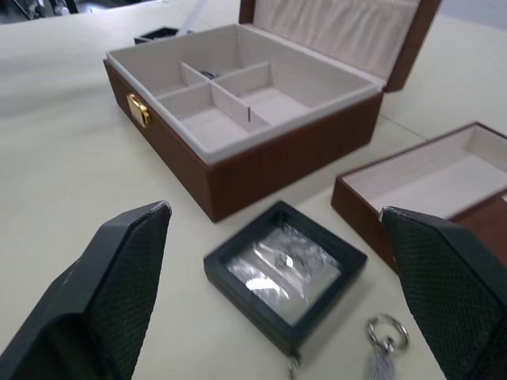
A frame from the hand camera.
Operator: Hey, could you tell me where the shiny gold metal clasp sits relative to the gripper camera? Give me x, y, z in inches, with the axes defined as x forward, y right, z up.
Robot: 9.8, -3.7, 2.6
